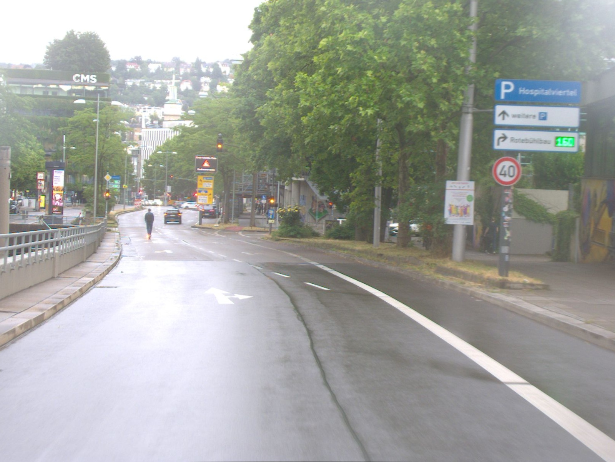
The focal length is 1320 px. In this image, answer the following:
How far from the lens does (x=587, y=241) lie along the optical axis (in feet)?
168

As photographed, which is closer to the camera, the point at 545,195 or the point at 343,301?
the point at 343,301

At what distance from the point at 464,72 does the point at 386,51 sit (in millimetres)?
4219

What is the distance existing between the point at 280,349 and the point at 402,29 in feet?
66.2

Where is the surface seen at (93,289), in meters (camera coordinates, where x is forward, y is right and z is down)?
(25.02, -4.07, 1.11)

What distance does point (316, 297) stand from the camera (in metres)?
24.2

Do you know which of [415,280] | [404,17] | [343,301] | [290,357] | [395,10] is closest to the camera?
[290,357]

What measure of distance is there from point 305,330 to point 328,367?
3.70m

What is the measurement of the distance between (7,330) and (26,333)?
1.05 feet

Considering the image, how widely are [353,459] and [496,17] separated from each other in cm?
3345

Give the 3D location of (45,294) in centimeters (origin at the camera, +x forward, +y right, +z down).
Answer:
(2173, -433, 104)

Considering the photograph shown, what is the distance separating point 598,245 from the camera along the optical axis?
46.7 metres

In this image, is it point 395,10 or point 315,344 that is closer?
point 315,344

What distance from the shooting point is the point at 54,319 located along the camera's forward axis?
1817 centimetres

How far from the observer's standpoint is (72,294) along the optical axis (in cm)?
2237

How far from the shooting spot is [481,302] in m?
23.9

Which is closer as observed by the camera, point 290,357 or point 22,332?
point 290,357

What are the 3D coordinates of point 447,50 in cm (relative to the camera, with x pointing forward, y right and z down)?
(3406, 363, -463)

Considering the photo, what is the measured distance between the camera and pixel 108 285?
27.2 metres

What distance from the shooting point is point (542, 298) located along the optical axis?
2318cm

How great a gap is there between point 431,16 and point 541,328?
1586 centimetres

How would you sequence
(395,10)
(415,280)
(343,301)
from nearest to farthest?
(343,301)
(415,280)
(395,10)

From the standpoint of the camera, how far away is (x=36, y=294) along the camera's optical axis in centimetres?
2165
